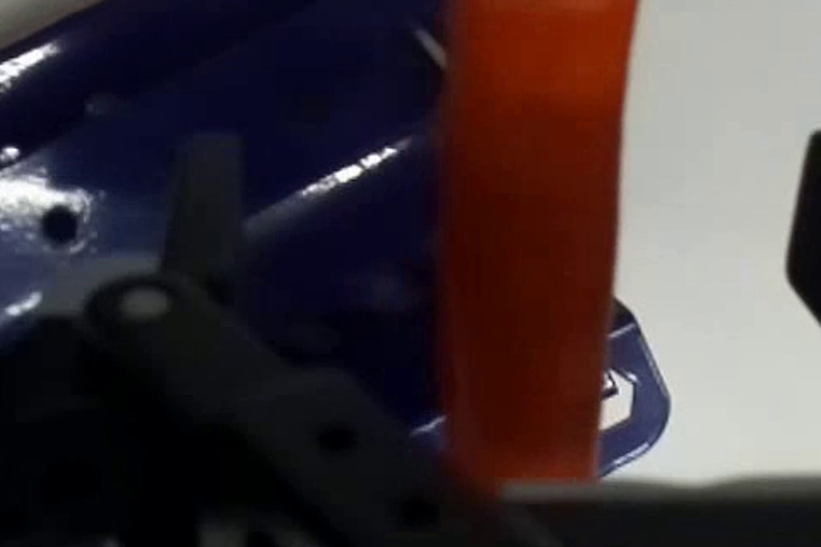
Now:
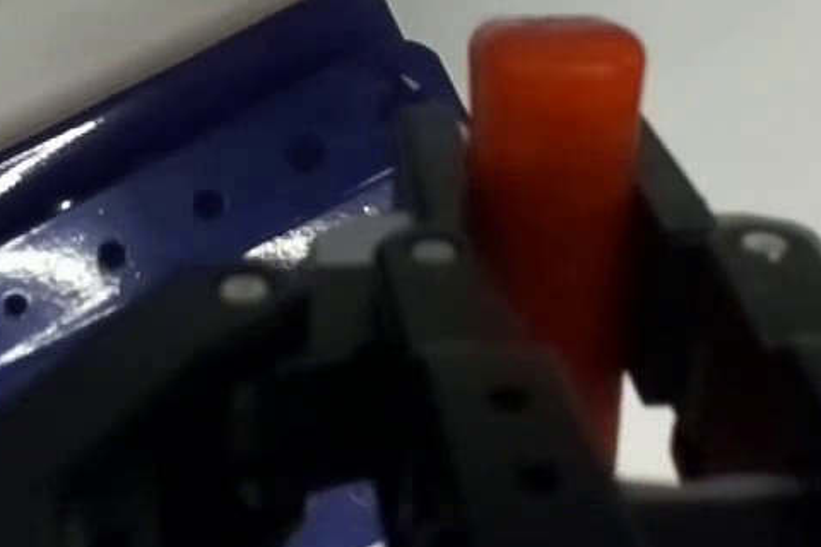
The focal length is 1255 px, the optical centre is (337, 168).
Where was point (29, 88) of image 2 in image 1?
out of view
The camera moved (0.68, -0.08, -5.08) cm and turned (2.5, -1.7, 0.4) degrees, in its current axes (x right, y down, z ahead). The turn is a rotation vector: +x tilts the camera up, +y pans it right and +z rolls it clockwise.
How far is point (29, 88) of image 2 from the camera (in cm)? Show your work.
Same point in image 1: out of view, so can't triangulate
Depth by eye ≈ 31.8 cm
